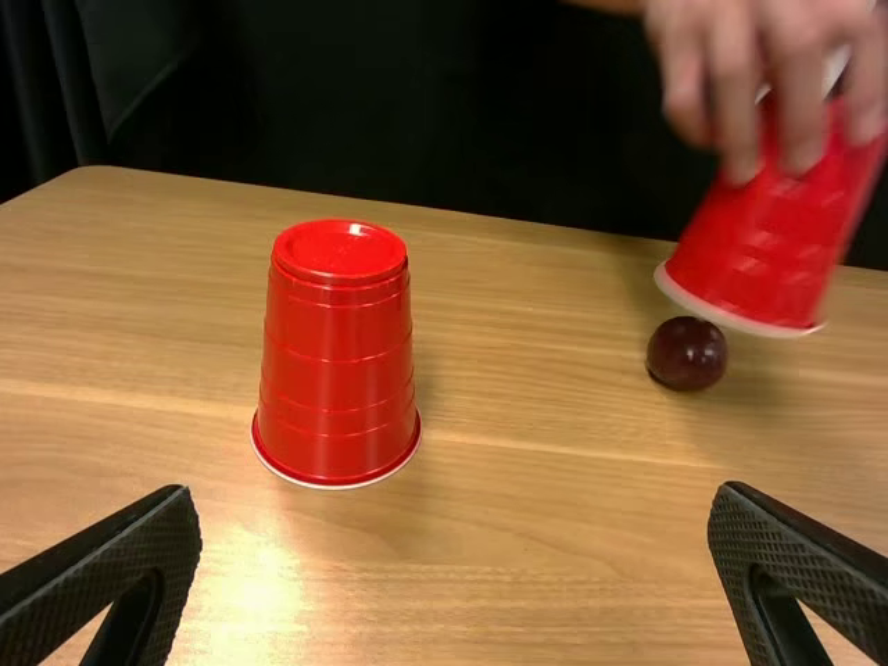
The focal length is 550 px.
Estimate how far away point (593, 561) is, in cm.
25.6
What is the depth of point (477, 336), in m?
0.403
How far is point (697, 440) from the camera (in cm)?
33.8
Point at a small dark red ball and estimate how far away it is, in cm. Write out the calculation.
Location: (687, 354)
Endpoints: (647, 353), (727, 353)
Apparent span = 727 - 647 = 80 px
Real span ~ 5.1 cm
Distance from the camera = focal length * real span / apparent span = 550 * 5.1 / 80 = 35.1 cm
